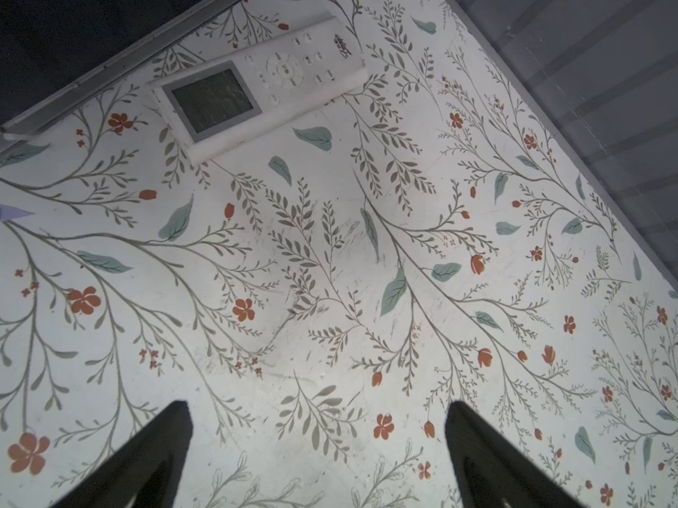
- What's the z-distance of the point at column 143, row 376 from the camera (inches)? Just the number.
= 6
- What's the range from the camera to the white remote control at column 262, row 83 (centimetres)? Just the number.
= 19
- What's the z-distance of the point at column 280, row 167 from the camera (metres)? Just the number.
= 0.21
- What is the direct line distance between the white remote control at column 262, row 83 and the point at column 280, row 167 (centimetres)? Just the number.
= 5
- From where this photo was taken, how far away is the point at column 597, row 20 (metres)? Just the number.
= 0.29
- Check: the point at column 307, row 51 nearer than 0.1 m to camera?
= No
